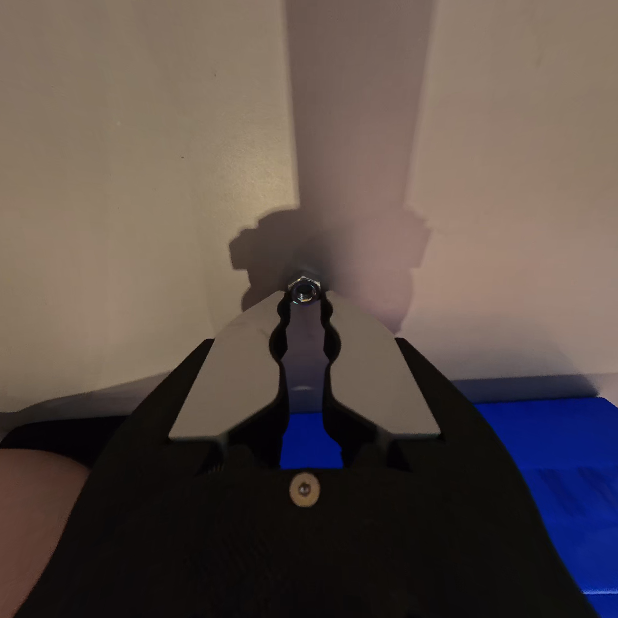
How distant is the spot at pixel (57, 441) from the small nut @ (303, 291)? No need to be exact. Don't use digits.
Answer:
Twenty-three centimetres
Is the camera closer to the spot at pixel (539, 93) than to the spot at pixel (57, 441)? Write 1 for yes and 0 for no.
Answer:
1
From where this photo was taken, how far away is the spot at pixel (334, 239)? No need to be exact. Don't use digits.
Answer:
Thirteen centimetres
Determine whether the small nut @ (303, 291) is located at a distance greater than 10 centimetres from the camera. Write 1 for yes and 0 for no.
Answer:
1
